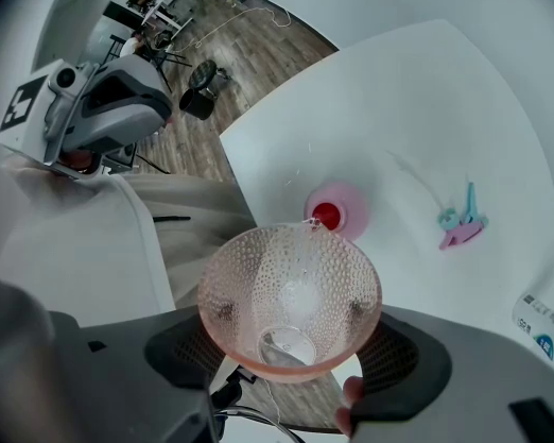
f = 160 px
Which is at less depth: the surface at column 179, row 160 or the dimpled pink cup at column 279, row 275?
The dimpled pink cup at column 279, row 275.

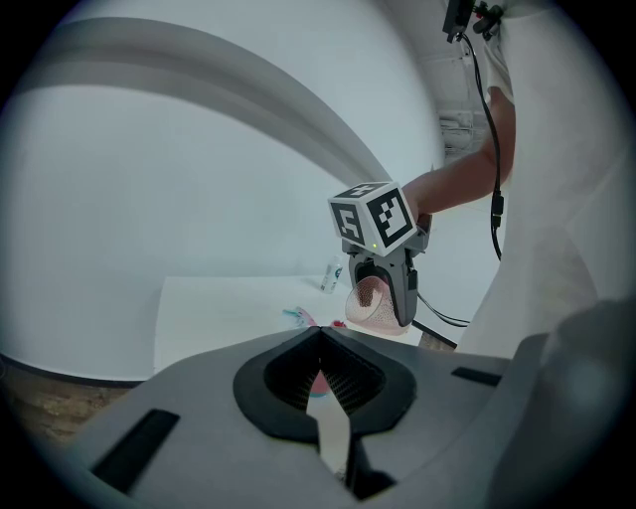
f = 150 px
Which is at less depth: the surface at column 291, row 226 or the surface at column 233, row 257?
The surface at column 233, row 257.

